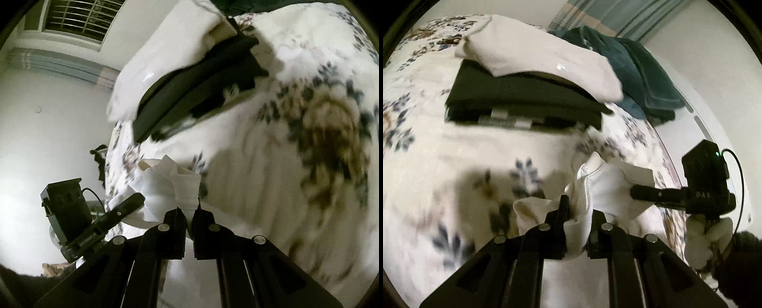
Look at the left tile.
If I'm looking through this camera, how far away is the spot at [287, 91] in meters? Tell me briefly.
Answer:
Looks like 0.115 meters.
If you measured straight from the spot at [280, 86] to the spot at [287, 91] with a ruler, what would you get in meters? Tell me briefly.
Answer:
About 0.012 meters.
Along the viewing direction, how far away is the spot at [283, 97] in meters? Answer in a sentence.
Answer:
It's 0.119 meters away.
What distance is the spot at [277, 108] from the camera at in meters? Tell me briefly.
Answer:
0.125 meters, roughly.
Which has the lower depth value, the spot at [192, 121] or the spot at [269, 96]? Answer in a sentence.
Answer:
The spot at [269, 96] is closer to the camera.
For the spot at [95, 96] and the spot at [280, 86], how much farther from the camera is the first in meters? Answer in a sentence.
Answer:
It's 1.394 meters farther away.
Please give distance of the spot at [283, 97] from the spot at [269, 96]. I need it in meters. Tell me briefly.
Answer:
Looks like 0.018 meters.
